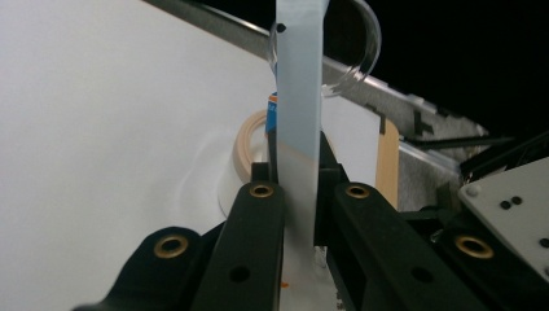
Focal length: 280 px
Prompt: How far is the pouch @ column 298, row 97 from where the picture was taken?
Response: 84 mm from the camera.

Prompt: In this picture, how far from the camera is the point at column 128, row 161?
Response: The camera is 263 mm from the point at column 128, row 161.

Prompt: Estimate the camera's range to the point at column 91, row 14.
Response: Its depth is about 339 mm.

